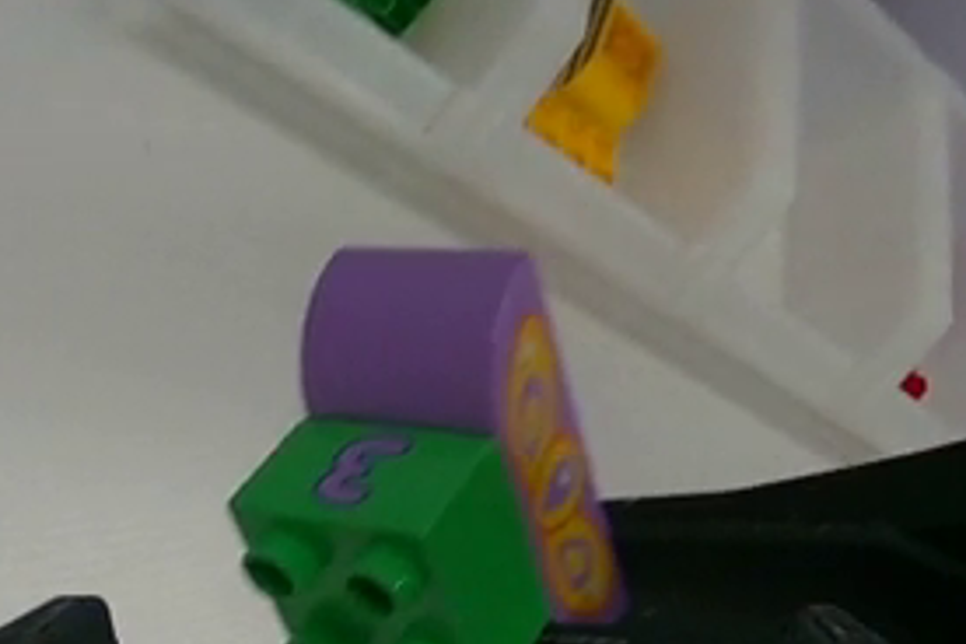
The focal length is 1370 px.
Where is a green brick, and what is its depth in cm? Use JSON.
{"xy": [386, 544], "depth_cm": 16.5}
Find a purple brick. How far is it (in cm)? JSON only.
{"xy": [418, 334], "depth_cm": 17.3}
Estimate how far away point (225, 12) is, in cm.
41.9
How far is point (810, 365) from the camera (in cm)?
59.2
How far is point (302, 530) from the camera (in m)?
0.171
